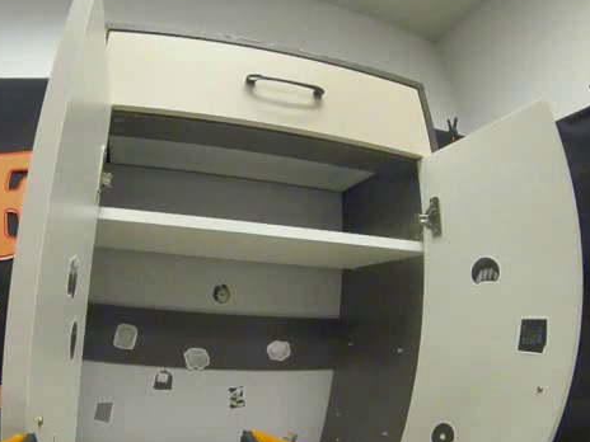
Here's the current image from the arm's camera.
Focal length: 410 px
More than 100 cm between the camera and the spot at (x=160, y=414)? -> no
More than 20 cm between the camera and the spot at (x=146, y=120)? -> yes
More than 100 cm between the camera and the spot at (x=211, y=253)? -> no
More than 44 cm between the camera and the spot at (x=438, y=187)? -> yes
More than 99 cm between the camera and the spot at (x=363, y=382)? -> no
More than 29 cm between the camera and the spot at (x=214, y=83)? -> yes
